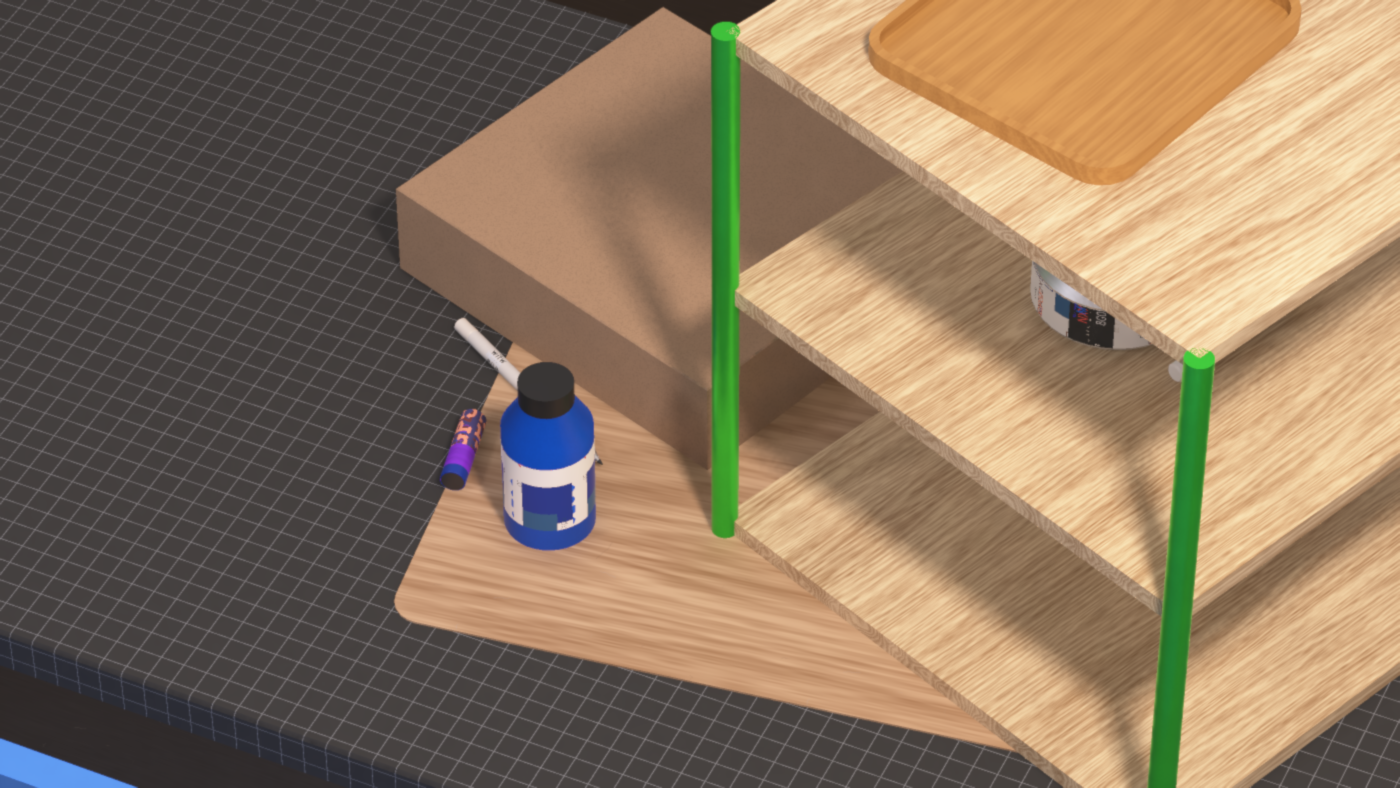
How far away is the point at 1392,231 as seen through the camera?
98.22 inches

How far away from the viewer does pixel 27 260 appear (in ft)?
9.817

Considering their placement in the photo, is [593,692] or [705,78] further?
[705,78]

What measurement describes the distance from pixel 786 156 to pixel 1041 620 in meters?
0.340

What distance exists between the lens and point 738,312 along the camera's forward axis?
8.932 feet

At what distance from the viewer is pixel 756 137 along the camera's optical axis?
2.972 meters

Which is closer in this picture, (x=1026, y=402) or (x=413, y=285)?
(x=1026, y=402)

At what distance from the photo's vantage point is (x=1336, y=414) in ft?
8.667

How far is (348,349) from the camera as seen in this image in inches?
115.71

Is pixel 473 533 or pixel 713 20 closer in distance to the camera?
pixel 473 533

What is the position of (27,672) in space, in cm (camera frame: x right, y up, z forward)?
(-35.5, -14.7, 279.7)

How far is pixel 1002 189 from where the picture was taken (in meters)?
2.511

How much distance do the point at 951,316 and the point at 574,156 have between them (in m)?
0.345

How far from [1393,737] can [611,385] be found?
0.473m

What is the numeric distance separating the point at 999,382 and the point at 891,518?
189mm

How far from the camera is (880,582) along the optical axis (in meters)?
2.792

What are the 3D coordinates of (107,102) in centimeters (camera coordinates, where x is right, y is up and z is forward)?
(-34.6, 17.0, 309.0)

